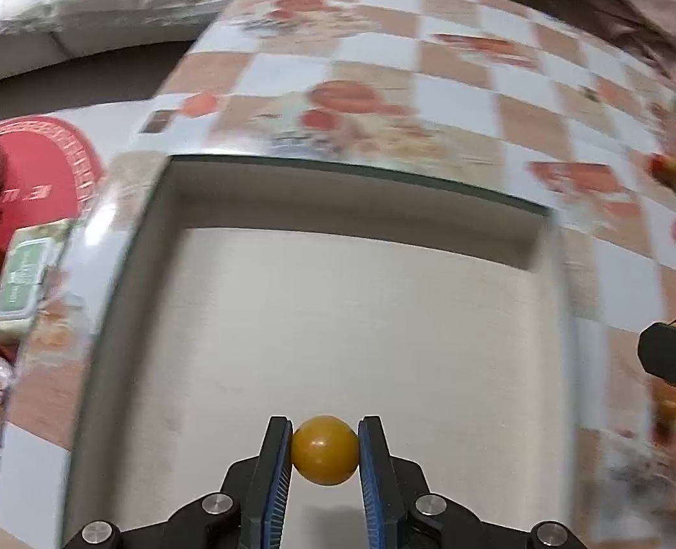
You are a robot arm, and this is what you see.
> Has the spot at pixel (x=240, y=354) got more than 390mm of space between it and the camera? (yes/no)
No
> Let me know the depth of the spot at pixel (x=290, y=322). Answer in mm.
187mm
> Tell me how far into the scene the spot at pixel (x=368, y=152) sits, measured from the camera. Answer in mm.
243mm
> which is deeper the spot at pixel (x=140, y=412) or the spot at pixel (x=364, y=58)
The spot at pixel (x=364, y=58)
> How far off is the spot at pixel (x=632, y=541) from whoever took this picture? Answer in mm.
141mm
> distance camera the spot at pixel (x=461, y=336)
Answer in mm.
189mm
